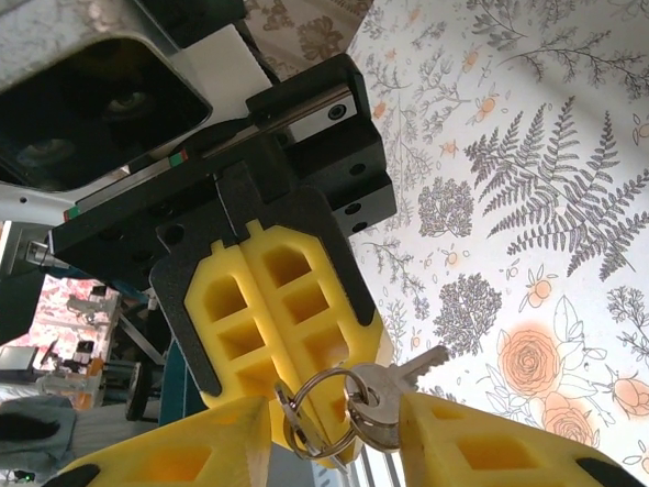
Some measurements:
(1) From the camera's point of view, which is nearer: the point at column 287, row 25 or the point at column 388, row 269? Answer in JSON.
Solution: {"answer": "point at column 388, row 269"}
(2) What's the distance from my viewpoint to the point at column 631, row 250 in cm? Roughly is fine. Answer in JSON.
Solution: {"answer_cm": 21}
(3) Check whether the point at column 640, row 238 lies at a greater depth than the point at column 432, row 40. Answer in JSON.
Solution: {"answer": false}
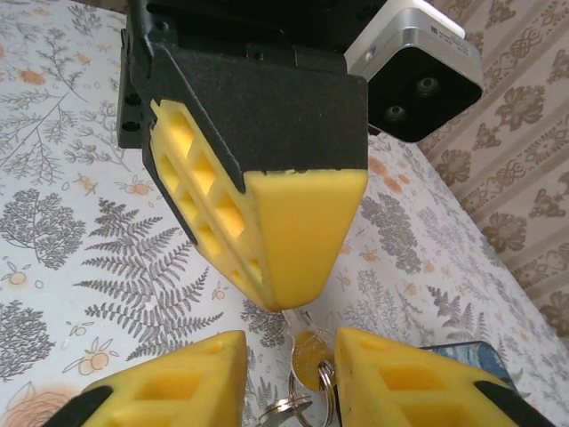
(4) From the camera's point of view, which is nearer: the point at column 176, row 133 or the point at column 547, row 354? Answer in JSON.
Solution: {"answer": "point at column 176, row 133"}
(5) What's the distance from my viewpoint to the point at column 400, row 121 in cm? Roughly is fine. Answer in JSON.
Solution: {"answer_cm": 15}
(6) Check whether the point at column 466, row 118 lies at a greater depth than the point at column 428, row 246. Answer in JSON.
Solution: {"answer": true}
